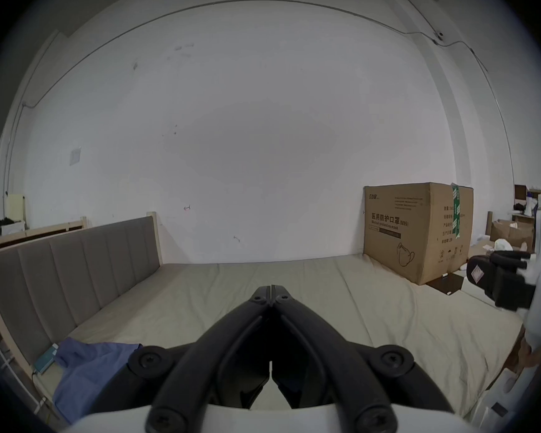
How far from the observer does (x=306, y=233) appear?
1189mm

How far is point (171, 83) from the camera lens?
100.0 cm

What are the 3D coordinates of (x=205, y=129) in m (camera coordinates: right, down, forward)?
(-0.442, -0.596, 1.076)

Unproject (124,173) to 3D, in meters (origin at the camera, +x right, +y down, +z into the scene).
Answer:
(-1.128, -0.326, 1.045)

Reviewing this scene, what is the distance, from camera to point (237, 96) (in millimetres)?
1061

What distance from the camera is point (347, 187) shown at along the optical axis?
3.848ft

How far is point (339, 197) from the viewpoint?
1.178 meters

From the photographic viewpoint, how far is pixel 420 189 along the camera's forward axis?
64.3cm

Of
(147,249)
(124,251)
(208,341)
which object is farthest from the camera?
(147,249)

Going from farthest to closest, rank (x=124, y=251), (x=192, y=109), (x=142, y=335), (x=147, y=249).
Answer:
(x=192, y=109) > (x=147, y=249) > (x=124, y=251) > (x=142, y=335)

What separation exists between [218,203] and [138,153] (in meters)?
0.765

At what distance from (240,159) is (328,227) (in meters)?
0.749

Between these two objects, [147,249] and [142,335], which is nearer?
[142,335]

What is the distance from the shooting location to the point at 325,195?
117.1 centimetres

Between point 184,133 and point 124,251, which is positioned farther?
point 184,133

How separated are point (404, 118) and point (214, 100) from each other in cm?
157.7

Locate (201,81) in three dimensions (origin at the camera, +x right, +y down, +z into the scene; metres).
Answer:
(-0.523, -1.020, 1.026)

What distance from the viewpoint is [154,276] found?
89.4 cm

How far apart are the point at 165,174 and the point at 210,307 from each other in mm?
941

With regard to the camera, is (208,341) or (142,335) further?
(142,335)

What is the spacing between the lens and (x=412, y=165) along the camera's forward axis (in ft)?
3.829

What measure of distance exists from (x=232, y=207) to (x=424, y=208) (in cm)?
109.7

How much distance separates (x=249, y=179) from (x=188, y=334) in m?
0.929
